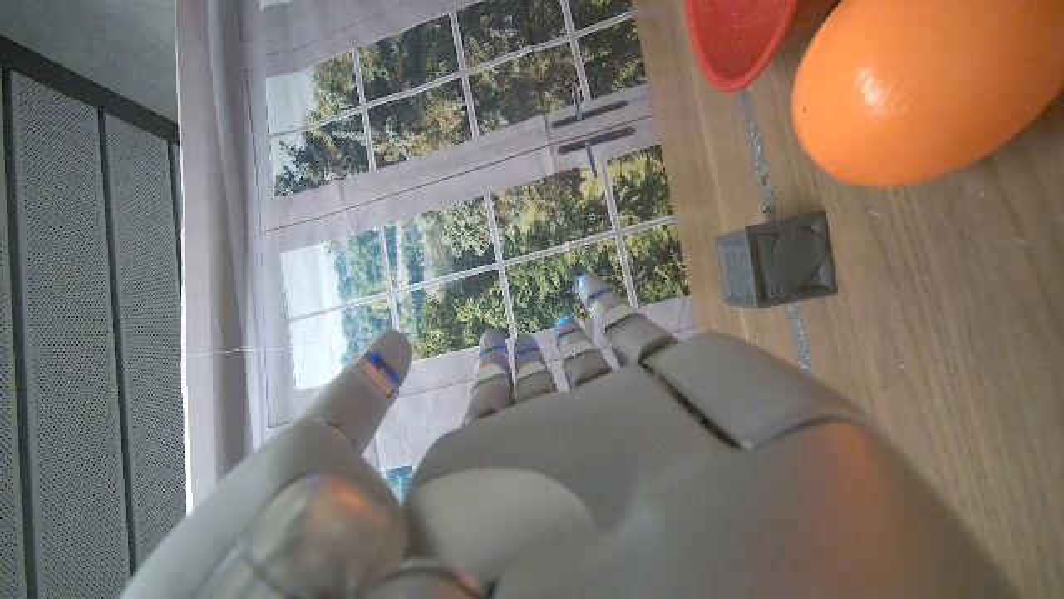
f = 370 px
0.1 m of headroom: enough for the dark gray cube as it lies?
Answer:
yes
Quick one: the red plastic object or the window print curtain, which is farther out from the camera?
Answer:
That's the window print curtain.
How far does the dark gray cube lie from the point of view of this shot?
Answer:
Estimated at 0.264 m.
